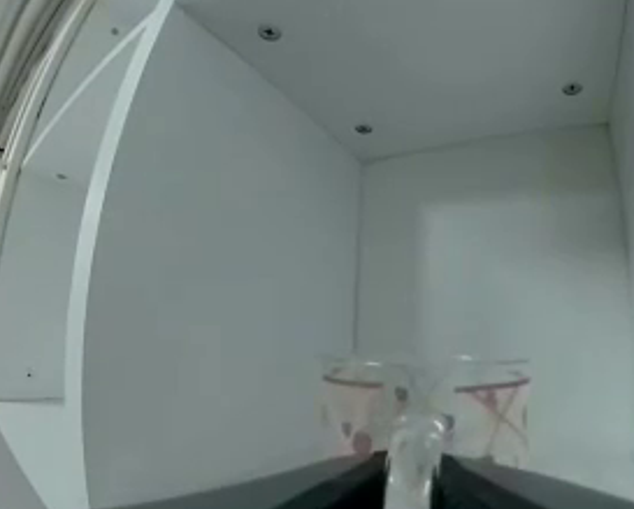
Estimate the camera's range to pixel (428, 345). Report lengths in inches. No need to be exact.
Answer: Maybe 12 inches.
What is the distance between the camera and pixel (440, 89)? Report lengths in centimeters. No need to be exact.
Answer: Looks like 25 centimeters.
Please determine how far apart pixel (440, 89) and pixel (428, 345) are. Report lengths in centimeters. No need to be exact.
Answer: Approximately 22 centimeters.
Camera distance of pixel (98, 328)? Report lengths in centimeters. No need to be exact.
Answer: Depth: 16 centimeters.
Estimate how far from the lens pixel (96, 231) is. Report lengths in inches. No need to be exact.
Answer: About 7 inches from the camera.
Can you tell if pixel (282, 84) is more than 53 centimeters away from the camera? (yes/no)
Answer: No.
